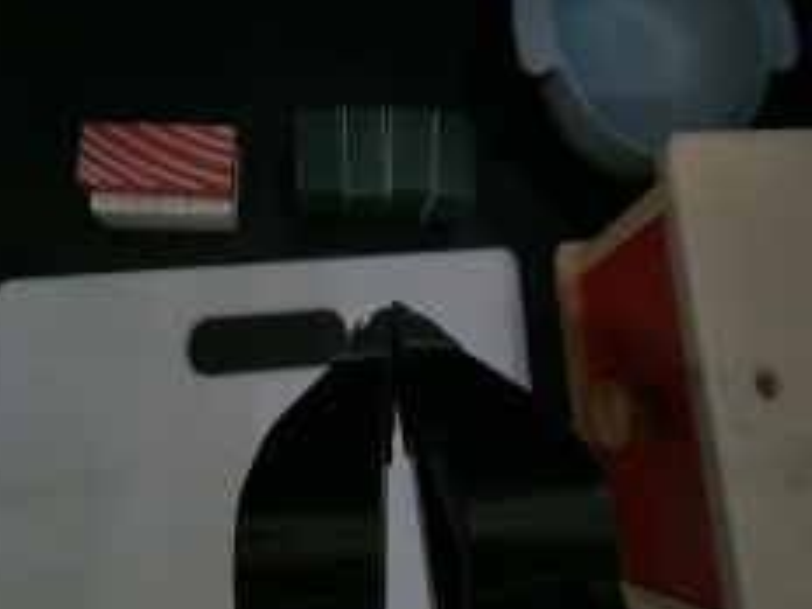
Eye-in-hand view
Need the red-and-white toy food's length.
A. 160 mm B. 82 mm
B.
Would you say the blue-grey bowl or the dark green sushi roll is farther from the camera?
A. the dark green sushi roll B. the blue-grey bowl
B.
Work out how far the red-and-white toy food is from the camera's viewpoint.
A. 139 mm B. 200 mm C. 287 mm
C.
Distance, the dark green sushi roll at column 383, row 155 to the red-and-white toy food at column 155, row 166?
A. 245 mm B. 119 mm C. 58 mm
B.
